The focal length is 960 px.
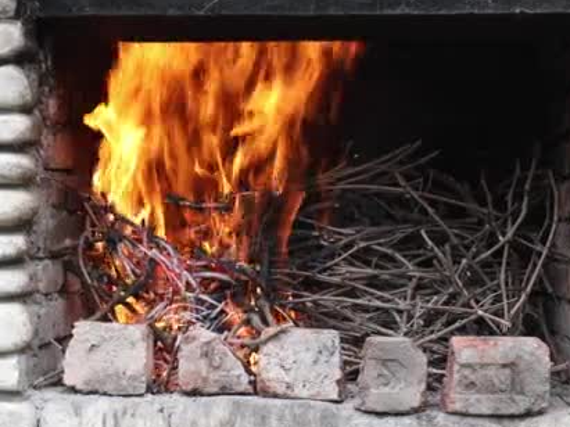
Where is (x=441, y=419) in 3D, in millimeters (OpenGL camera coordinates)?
(367, -483, -2241)

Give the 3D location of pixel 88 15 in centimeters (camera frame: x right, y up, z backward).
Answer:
(-47, 47, -230)

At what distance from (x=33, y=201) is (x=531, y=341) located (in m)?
1.24

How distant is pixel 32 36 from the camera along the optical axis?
2355 mm

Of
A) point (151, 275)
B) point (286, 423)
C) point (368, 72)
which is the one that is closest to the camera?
point (286, 423)

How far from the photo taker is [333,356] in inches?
90.7

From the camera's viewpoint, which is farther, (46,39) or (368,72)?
(368,72)

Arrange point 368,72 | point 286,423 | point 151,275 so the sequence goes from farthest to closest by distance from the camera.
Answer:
point 368,72 → point 151,275 → point 286,423

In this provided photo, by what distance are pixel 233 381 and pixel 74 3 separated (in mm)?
986

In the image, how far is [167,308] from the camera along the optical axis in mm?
2687

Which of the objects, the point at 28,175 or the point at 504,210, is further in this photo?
the point at 504,210

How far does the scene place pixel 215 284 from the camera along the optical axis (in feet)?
9.22

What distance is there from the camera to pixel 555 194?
108 inches

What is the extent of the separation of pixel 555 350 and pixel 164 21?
143 centimetres

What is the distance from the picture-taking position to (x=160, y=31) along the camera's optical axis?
8.14 ft

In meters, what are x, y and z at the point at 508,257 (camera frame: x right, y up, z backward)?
(0.66, -0.13, -2.81)

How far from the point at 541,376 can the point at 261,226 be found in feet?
3.25

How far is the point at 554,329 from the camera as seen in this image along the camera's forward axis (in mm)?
2836

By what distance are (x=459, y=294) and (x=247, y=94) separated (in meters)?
0.96

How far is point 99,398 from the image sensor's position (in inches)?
92.7

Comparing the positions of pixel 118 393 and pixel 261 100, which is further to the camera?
pixel 261 100

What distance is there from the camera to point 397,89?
11.1ft

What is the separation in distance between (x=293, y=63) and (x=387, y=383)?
4.02ft
